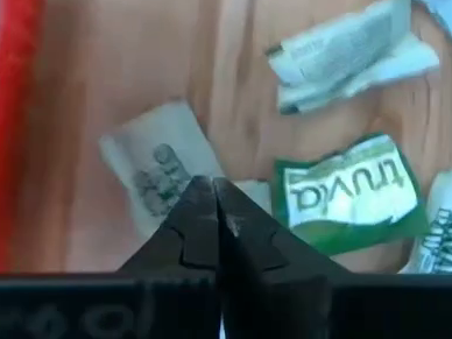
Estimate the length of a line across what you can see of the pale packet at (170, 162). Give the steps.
Actual size: about 3.3 cm
Opposite edges: (125, 187), (208, 143)
Apparent size = sqrt((208 - 125)^2 + (187 - 143)^2) = 94 px
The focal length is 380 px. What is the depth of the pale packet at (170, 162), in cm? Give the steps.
Depth = focal length * actual size / apparent size = 380 * 3.3 / 94 = 13.3 cm
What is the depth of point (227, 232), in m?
0.079
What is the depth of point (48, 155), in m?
0.129
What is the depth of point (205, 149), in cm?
13.3
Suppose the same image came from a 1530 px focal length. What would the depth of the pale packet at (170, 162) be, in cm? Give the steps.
Depth = focal length * actual size / apparent size = 1530 * 3.3 / 94 = 53.7 cm
